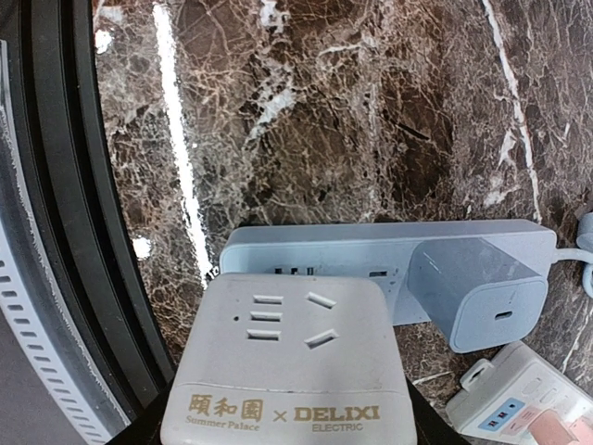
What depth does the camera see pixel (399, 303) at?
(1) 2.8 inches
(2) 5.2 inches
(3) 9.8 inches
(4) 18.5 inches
(2) 5.2 inches
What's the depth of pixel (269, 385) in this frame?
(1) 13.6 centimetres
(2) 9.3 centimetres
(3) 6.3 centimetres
(3) 6.3 centimetres
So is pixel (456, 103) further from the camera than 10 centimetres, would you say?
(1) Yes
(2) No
(1) Yes
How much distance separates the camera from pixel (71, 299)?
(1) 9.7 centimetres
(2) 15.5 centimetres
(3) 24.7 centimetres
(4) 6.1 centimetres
(2) 15.5 centimetres
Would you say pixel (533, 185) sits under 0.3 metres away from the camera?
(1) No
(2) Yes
(2) Yes
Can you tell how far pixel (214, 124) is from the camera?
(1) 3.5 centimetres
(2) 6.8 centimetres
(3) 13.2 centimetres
(3) 13.2 centimetres
